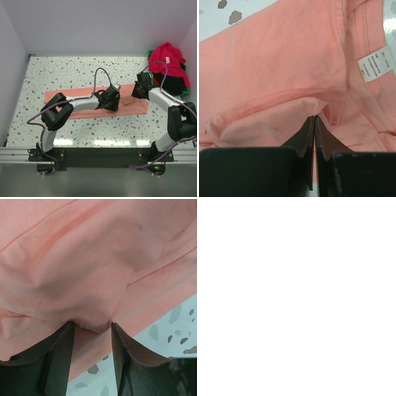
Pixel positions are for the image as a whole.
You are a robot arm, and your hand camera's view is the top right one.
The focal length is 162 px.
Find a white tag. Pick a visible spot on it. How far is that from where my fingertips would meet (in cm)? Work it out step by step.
Where the fingertips would meet: pixel (314, 120), depth ~ 14.9 cm
White tag: pixel (379, 64), depth ~ 16.6 cm
Ahead = object depth - fingertip depth = 16.6 - 14.9 = 1.7 cm
Right of the fingertips ~ 6.6 cm
Down from the fingertips ~ -5.6 cm
Distance = sqrt(ahead**2 + right**2 + down**2) = sqrt(1.7**2 + 6.6**2 + (-5.6)**2) = 8.8 cm
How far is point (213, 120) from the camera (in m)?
0.213
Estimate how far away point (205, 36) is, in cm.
20.4
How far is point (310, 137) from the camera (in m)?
0.094
